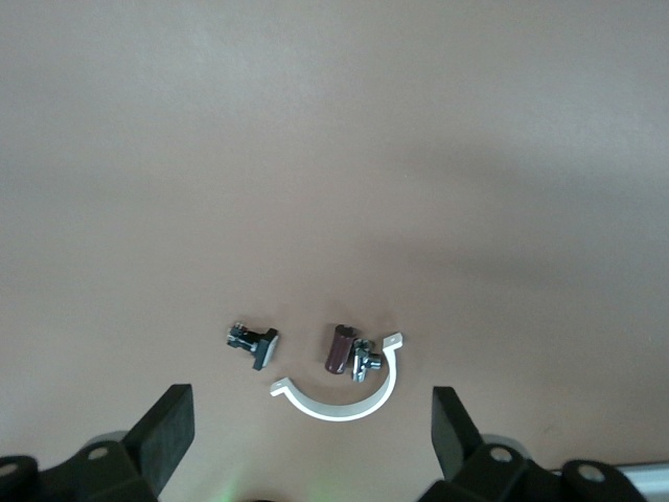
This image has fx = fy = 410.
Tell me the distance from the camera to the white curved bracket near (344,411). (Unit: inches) The white curved bracket near (344,411) sits 22.8 inches from the camera.
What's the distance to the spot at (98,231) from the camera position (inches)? In this image, the depth of the spot at (98,231) is roughly 20.5 inches.
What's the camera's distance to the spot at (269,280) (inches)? The z-distance from the camera to the spot at (269,280) is 20.9 inches.
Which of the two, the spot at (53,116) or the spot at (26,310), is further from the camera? Of the spot at (53,116) and the spot at (26,310), the one with the larger depth is the spot at (26,310).
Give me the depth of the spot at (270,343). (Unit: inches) In camera coordinates, the spot at (270,343) has a depth of 21.0 inches.
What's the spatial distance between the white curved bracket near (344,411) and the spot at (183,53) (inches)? A string stretched from the white curved bracket near (344,411) to the spot at (183,53) would measure 19.7 inches.
